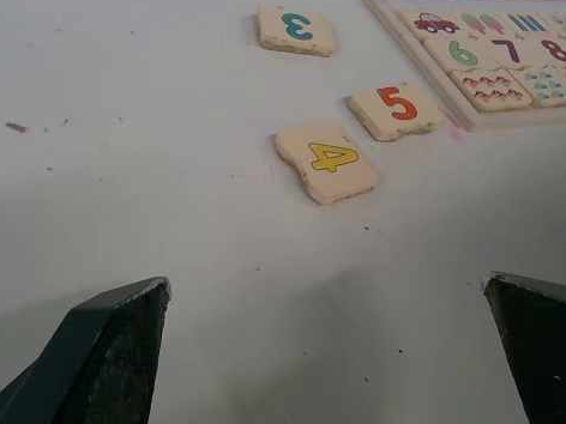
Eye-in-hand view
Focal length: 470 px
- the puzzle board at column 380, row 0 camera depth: 27.0 centimeters
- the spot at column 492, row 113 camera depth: 22.5 centimeters
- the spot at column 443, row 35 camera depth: 25.8 centimeters
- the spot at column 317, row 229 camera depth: 15.8 centimeters
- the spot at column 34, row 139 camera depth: 15.6 centimeters
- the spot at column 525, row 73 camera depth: 25.2 centimeters
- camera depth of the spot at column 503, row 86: 23.8 centimeters
